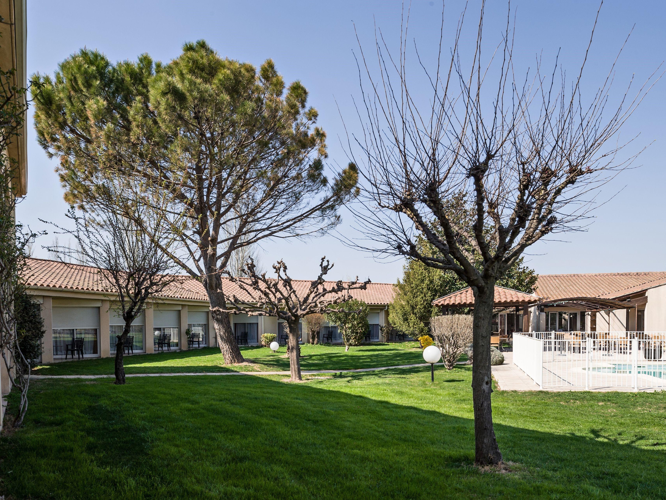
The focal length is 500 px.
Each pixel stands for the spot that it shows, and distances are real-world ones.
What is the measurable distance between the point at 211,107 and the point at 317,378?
883 centimetres

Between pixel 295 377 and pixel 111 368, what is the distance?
6614 millimetres

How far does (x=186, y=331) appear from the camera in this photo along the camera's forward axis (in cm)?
2627

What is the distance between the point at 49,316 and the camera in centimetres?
1832

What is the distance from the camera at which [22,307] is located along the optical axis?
39.2 ft

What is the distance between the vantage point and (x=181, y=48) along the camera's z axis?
52.9ft

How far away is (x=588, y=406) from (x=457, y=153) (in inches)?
309

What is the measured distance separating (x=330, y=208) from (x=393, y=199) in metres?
13.2

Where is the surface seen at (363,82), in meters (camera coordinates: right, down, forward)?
(0.35, -1.88, 5.63)

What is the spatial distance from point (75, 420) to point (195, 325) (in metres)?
21.5

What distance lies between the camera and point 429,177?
17.8ft

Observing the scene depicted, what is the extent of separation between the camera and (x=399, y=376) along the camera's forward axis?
15566mm

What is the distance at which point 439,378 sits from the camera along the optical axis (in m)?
14.9

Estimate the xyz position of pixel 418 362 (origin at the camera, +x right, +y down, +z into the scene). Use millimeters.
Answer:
(3409, 4500, 19977)

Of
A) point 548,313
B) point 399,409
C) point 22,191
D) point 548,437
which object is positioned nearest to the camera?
point 548,437

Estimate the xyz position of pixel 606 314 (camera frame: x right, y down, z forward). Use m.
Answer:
(16.00, 3.74, 29.22)

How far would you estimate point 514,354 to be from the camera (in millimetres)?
18251

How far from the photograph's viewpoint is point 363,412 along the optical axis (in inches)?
361

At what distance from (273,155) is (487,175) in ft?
40.7

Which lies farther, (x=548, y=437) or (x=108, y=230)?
(x=108, y=230)

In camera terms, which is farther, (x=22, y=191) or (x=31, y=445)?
(x=22, y=191)

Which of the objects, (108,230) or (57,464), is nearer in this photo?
(57,464)

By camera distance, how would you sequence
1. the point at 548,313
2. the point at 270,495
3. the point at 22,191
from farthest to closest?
the point at 548,313
the point at 22,191
the point at 270,495
